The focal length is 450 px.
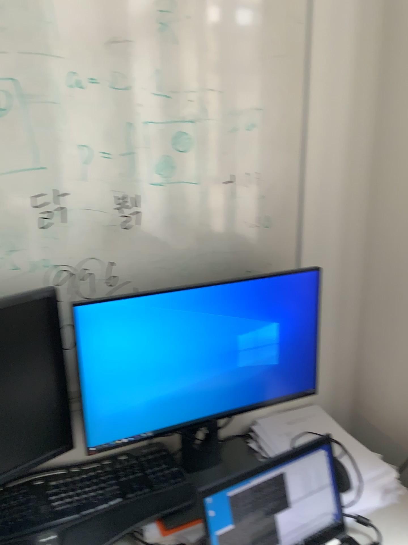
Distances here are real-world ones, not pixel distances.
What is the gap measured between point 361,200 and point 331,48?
41 centimetres

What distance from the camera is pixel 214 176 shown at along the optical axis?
107 cm

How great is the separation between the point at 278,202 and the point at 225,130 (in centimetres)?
23

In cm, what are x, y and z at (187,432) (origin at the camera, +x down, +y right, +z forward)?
(44, -4, 121)

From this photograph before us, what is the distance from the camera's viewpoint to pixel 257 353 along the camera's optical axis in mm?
1042

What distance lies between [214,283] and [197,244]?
103mm

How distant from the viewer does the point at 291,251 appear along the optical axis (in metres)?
1.22

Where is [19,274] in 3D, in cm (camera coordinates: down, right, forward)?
(2, -39, 95)

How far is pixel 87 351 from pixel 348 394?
0.94m

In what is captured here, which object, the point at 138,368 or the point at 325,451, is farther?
the point at 325,451

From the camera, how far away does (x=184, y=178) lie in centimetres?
104

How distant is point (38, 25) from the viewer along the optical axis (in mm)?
850

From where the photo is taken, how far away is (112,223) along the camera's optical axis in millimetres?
999

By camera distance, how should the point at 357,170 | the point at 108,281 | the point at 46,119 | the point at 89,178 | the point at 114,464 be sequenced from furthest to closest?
the point at 357,170, the point at 114,464, the point at 108,281, the point at 89,178, the point at 46,119

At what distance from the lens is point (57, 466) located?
107cm

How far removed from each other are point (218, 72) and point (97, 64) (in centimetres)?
27

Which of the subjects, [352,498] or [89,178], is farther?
[352,498]

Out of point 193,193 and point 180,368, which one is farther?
point 193,193

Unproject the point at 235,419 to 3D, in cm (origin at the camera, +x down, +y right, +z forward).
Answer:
(43, 9, 127)

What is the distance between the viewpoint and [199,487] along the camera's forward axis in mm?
1058

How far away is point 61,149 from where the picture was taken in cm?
92

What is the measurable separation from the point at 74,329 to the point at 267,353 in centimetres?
44

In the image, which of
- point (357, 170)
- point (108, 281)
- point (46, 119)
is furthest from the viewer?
point (357, 170)
